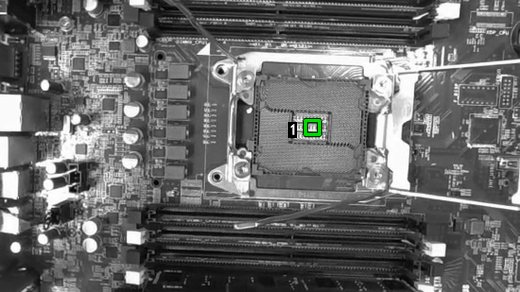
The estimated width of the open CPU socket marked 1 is 86 millimeters.
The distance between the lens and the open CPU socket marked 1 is 194 millimeters.
